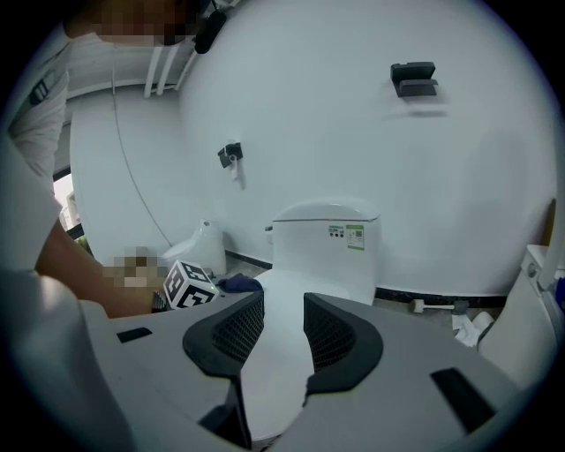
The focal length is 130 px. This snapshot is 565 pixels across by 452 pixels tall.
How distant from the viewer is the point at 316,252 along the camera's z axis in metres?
0.44

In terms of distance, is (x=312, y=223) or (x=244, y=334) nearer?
(x=244, y=334)

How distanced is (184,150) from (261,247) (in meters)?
1.62

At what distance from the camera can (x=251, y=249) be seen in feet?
4.19

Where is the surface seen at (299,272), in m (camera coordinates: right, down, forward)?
(0.054, 0.164, 0.487)

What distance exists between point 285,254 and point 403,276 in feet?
2.10

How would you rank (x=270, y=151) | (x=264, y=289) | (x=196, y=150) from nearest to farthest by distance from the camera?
1. (x=264, y=289)
2. (x=270, y=151)
3. (x=196, y=150)

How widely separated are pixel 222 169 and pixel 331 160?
36.33 inches

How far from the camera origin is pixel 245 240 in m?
1.27

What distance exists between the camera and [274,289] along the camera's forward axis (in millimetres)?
370

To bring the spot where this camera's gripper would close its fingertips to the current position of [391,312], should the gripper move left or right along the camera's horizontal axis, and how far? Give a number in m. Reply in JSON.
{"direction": "right", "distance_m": 0.073}

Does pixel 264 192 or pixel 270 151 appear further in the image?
pixel 264 192

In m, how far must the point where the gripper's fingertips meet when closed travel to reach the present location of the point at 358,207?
0.33

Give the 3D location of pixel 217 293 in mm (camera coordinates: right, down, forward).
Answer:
(-123, 118, 214)

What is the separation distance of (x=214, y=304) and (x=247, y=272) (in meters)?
1.30

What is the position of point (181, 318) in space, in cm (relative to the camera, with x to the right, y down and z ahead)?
(-5.9, 5.1, 5.6)

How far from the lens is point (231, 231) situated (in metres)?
1.37

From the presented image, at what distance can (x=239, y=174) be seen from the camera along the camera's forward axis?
957 millimetres

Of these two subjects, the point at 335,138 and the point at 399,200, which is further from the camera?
the point at 335,138

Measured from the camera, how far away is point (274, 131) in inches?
25.78

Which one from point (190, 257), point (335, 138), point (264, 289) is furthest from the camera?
point (190, 257)

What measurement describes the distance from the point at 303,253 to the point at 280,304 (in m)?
0.20

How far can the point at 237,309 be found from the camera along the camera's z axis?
75 mm

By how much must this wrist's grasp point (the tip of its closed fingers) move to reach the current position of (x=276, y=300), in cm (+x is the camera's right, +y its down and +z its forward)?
(-1.6, 13.9, 22.5)

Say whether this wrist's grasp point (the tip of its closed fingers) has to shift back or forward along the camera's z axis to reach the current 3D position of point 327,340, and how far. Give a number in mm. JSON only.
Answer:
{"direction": "back", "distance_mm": 32}

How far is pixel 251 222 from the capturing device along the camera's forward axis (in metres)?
1.10

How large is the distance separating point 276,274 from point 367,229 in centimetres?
31.1
